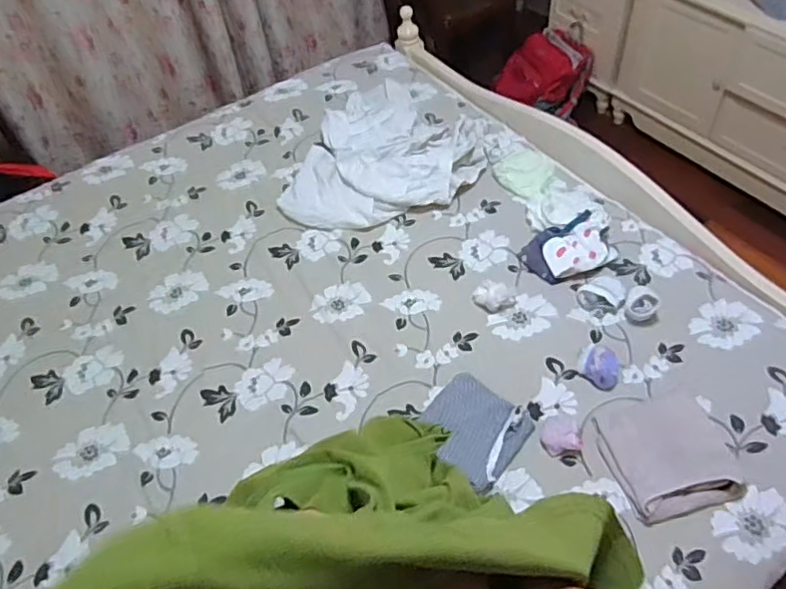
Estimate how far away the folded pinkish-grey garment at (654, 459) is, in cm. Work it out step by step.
Endpoints: (587, 462), (739, 462)
Real span ≈ 27.0 cm
Span in pixels = 739 − 587 = 152 px
Focal length ≈ 620 px
Distance from the camera = focal length × real span ÷ span in pixels = 620 × 27.0 ÷ 152 = 110.1 cm
